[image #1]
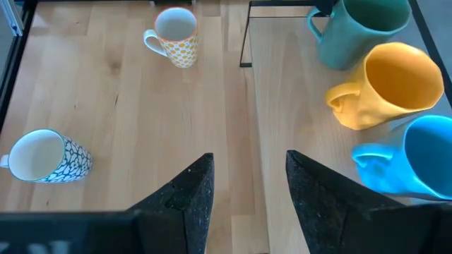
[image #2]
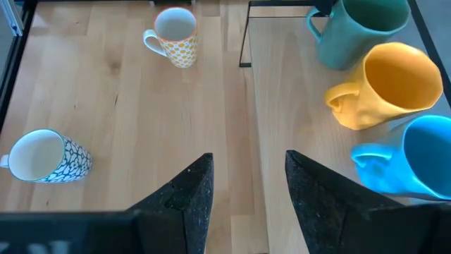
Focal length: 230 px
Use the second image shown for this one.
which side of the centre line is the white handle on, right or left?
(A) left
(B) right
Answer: (A)
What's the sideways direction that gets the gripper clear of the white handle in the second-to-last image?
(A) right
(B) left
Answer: (A)
